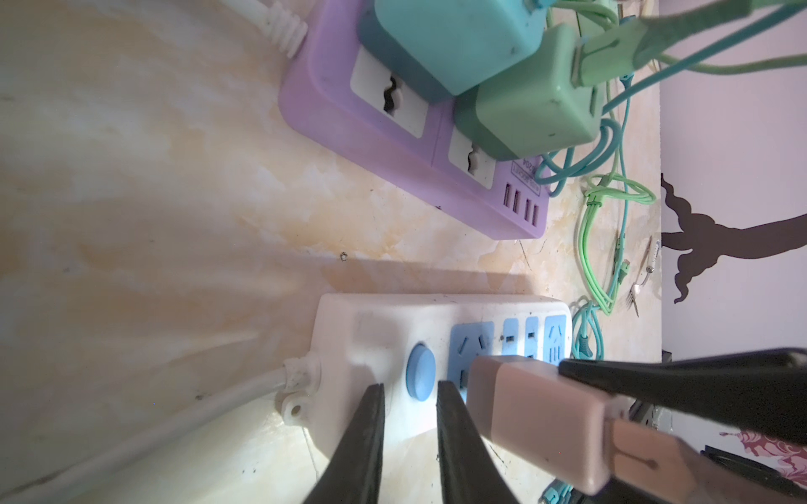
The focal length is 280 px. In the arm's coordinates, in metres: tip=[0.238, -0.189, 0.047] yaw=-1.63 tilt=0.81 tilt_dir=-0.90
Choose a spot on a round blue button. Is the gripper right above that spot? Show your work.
Round blue button: at (421, 366)
Going straight down, the gripper lands at: (385, 389)
Gap right in the image ≈ 0.015 m
Gap up in the image ≈ 0.005 m
Image right, in the arm's axes = (cos(yaw), sin(yaw)) = (cos(-1.63), sin(-1.63)) = (-0.059, -0.998)
Image up, in the arm's axes = (-sin(yaw), cos(yaw)) = (0.998, -0.059)
Move = gap right × image right + gap up × image up = 0.015 × (-0.059, -0.998) + 0.005 × (0.998, -0.059) = (0.004, -0.015) m
Goal = tip + move = (0.238, -0.189) + (0.004, -0.015) = (0.242, -0.204) m
Length of the move = √(0.004² + (-0.015)²) = 0.016 m
Lined up (within 0.02 m)? 0.016 < 0.02, so yes
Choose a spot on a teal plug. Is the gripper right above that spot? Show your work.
Teal plug: at (444, 44)
Going straight down, the gripper lands at: (385, 389)
Gap right in the image ≈ 0.002 m
Gap up in the image ≈ 0.106 m
Image right, in the arm's axes = (cos(yaw), sin(yaw)) = (cos(-1.63), sin(-1.63)) = (-0.059, -0.998)
Image up, in the arm's axes = (-sin(yaw), cos(yaw)) = (0.998, -0.059)
Move = gap right × image right + gap up × image up = 0.002 × (-0.059, -0.998) + 0.106 × (0.998, -0.059) = (0.106, -0.008) m
Goal = tip + move = (0.238, -0.189) + (0.106, -0.008) = (0.344, -0.197) m
Length of the move = √(0.106² + (-0.008)²) = 0.106 m
Lined up (within 0.02 m)? 0.106 ≥ 0.02, so no
